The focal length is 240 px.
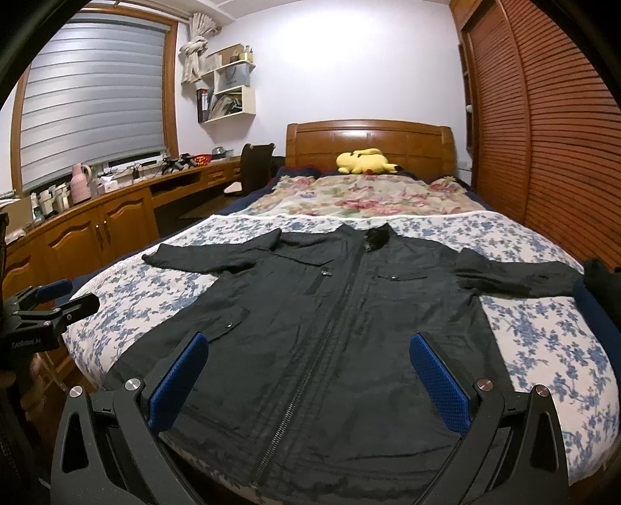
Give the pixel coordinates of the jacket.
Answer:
(329, 311)

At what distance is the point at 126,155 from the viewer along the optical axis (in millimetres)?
1173

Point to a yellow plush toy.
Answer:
(365, 161)

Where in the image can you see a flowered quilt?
[360, 198]
